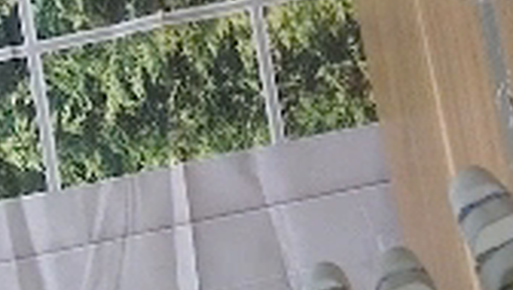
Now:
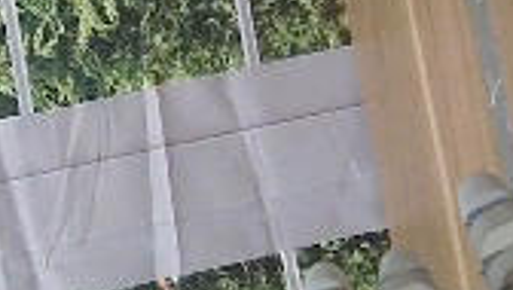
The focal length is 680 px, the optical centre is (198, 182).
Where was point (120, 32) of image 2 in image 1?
[147, 108]
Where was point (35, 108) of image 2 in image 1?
[62, 184]
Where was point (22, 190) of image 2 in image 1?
[49, 265]
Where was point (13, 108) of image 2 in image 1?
[41, 184]
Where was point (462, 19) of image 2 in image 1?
[494, 136]
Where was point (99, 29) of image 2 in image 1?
[126, 105]
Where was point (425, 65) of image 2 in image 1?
[455, 166]
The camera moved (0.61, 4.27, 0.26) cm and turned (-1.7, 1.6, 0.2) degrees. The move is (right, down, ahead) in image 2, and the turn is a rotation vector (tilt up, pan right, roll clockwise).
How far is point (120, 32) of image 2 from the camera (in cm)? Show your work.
Same point in image 1: (147, 108)
Lens distortion: small, but non-square pixels can throw off triangulation
Depth by eye ≈ 58.2 cm
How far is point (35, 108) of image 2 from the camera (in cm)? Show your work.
Same point in image 1: (62, 184)
Lens distortion: small, but non-square pixels can throw off triangulation
Depth by eye ≈ 57.9 cm
